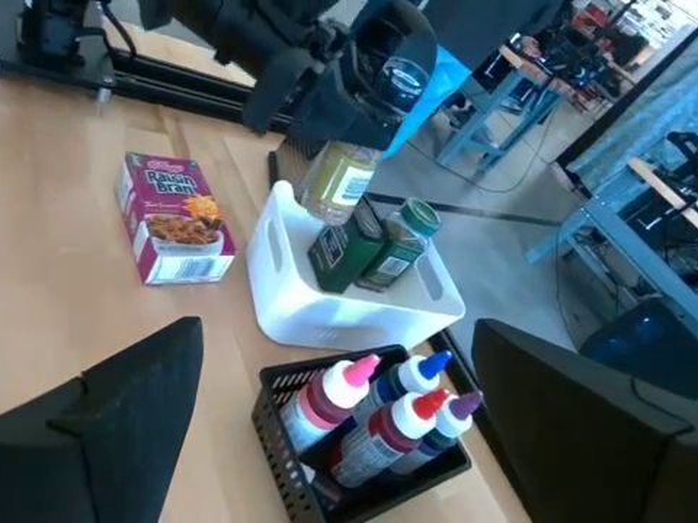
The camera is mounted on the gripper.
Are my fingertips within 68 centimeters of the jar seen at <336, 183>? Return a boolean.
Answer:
true
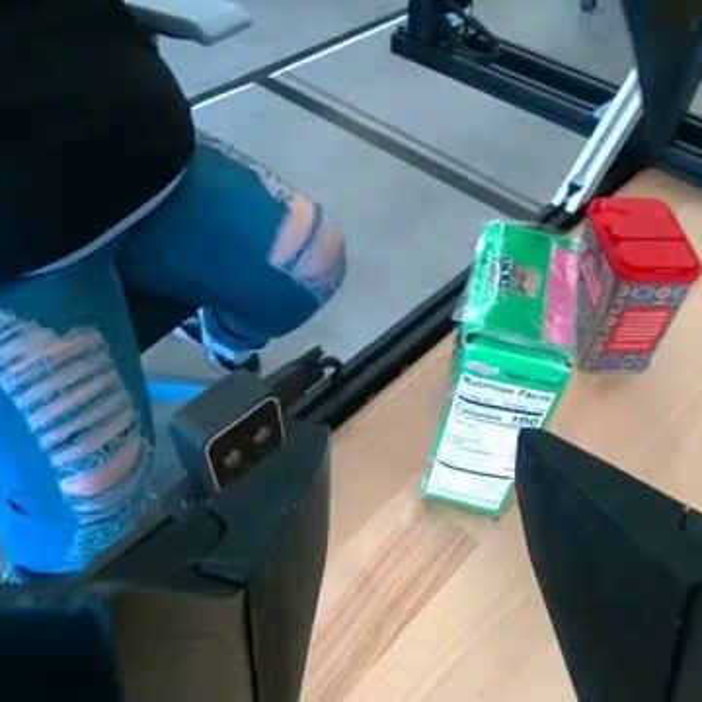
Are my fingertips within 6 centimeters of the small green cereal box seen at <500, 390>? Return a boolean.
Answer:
false
